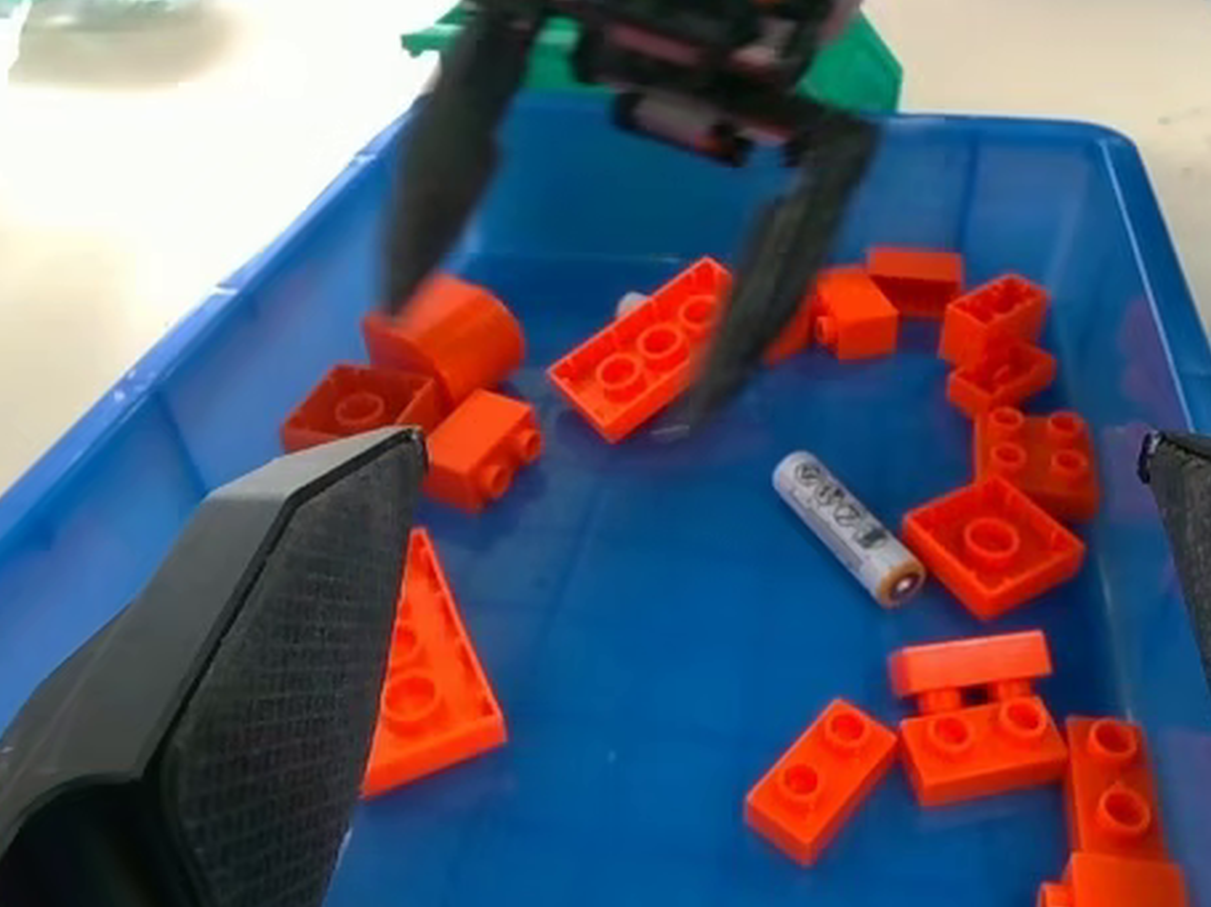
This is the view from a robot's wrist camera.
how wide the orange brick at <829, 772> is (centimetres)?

1.6 cm

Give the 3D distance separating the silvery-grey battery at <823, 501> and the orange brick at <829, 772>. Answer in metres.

0.072 m

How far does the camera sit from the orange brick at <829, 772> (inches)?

8.0 in

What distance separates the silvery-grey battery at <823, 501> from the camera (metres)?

0.258 m

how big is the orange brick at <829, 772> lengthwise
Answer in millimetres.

31 mm

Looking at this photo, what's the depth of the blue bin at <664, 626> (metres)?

0.244 m

